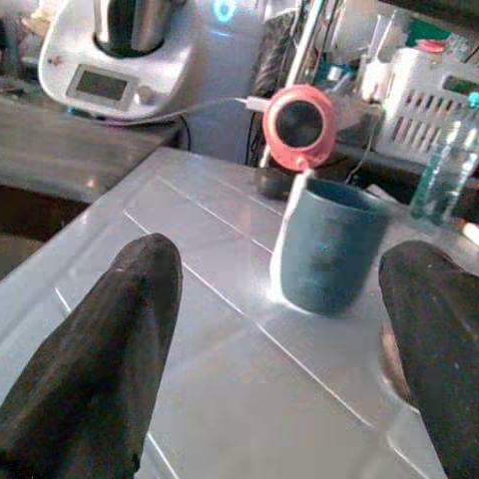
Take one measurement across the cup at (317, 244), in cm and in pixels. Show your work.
Real span ≈ 7.4 cm
Edges: (279, 231), (371, 264)
Apparent span = sqrt((371 - 279)^2 + (264 - 231)^2) = 98 px
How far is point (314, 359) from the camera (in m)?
0.273
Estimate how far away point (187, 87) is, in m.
0.818
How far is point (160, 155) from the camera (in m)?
0.712
